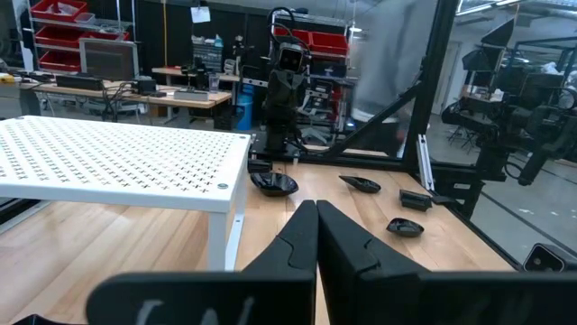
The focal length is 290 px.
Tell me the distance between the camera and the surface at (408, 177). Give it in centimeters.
75.8
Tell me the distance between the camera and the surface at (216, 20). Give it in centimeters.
425.0
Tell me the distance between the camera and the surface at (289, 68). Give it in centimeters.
62.2
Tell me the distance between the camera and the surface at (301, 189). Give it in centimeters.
61.4
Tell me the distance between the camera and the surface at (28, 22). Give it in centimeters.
379.0
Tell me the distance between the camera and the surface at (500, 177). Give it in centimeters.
81.6
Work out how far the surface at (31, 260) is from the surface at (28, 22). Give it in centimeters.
507.0
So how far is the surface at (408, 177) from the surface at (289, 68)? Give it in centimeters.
41.3
